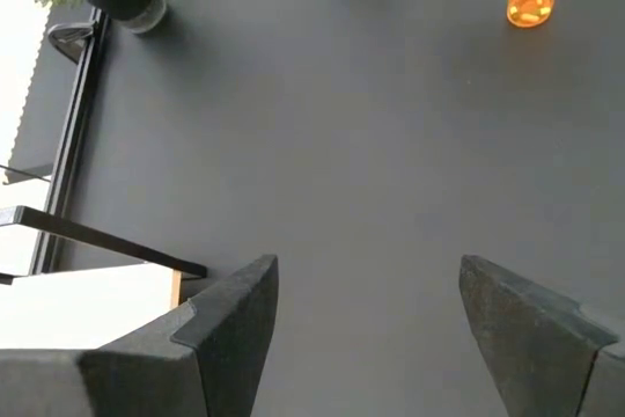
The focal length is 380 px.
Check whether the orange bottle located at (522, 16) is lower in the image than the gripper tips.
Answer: no
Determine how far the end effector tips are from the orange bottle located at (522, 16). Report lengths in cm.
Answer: approx. 34.5 centimeters
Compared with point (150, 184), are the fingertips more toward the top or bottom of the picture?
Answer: bottom
